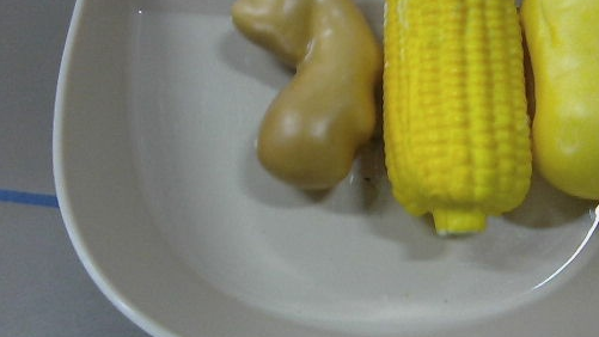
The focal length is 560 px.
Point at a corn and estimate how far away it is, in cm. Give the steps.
Pixel: (454, 118)
Opposite edges: (385, 43), (520, 43)
Size in the image = 520 - 385 = 135 px
Actual size ≈ 4.8 cm
Depth = focal length × actual size / size in the image = 560 × 4.8 / 135 = 19.9 cm
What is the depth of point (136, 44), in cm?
23.1
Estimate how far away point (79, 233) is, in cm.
17.3
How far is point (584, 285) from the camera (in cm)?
19.1
